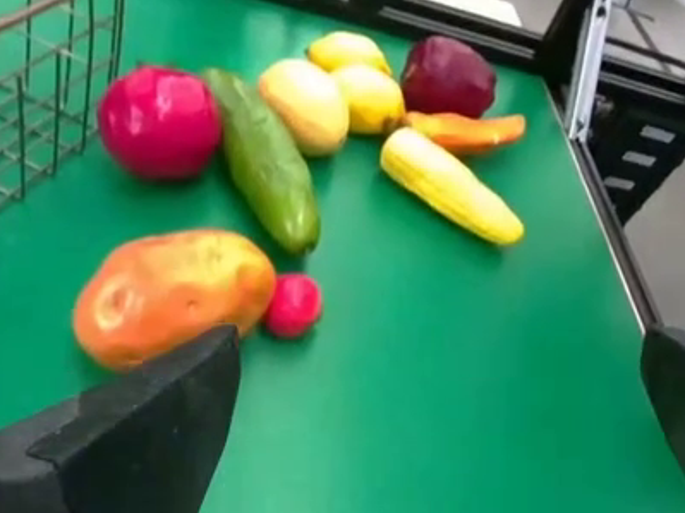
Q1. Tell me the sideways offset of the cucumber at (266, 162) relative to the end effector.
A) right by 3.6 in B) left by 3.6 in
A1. B

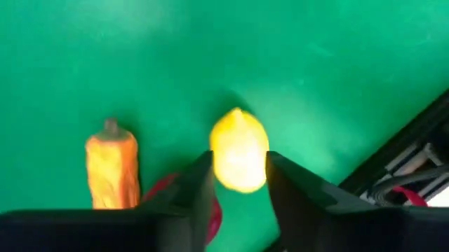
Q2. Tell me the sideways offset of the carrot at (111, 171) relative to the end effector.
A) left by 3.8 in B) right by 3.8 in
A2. A

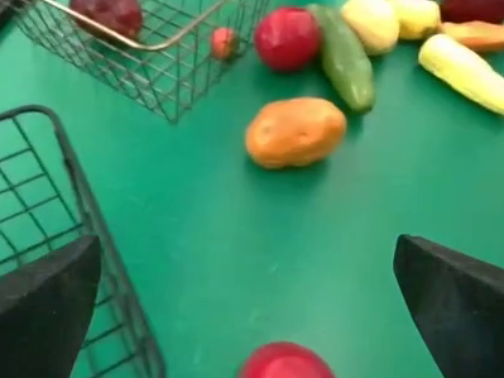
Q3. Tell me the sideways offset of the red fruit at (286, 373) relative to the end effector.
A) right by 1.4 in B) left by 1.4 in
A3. A

